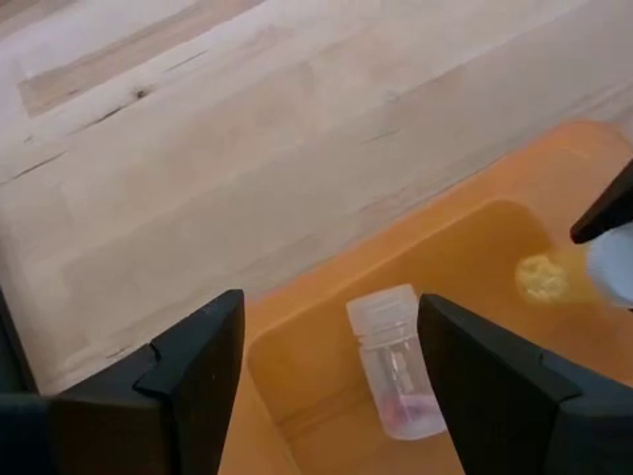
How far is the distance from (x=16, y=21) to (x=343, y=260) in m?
0.242

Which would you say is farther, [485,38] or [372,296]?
[485,38]

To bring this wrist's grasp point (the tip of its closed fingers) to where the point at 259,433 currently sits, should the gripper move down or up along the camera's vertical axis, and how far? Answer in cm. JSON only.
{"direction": "down", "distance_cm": 7.7}

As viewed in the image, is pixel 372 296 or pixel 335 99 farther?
pixel 335 99

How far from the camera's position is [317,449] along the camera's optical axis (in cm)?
20.6

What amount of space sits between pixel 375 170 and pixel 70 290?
17.5cm

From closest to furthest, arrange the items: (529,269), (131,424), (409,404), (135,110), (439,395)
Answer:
(131,424) < (439,395) < (409,404) < (529,269) < (135,110)

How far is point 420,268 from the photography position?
220mm

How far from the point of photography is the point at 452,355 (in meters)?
0.088

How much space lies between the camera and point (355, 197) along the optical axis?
22.6 cm

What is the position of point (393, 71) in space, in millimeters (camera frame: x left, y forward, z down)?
(-42, 238, -91)

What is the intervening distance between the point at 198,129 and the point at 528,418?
21.4 centimetres

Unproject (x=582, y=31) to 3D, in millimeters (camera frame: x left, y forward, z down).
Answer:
(-145, 239, -113)

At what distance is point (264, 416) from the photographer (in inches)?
8.25

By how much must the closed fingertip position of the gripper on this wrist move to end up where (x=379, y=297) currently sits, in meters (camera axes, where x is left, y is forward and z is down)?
(-0.023, 0.086, 0.007)

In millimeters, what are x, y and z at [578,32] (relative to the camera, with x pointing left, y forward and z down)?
(-143, 239, -112)

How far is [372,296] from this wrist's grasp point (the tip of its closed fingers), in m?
0.091

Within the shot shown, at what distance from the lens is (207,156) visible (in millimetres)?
232

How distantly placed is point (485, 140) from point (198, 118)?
156 mm

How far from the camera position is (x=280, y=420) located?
8.23 inches

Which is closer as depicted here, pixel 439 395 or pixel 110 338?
pixel 439 395

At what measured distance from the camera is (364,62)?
239 millimetres

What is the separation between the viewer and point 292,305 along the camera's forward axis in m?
0.218

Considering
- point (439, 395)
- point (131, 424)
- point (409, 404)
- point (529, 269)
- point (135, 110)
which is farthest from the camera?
point (135, 110)

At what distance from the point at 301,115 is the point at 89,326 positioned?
0.525 feet

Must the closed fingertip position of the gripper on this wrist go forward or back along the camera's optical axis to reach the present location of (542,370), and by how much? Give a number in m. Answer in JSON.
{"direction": "back", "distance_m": 0.042}

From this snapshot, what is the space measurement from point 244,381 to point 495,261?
0.460 feet
